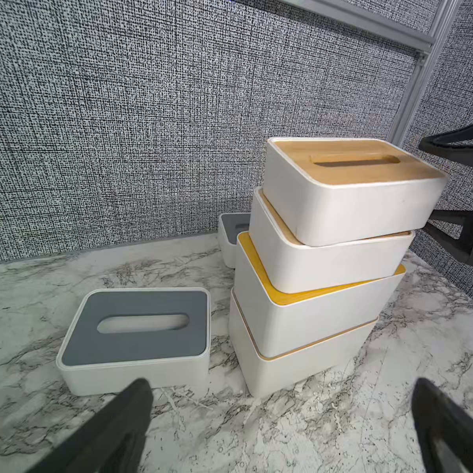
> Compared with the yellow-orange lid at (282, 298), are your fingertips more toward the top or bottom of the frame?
bottom
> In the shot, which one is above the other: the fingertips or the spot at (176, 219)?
the spot at (176, 219)
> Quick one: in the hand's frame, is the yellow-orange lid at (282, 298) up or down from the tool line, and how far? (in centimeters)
down 8.6 centimeters
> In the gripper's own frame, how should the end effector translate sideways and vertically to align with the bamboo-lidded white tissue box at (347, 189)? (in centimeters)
right 6.1 centimeters, up 2.3 centimeters
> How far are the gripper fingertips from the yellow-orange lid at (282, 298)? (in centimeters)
roughly 18.1 centimeters
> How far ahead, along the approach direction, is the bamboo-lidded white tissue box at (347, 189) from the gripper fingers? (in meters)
roughly 0.156 meters
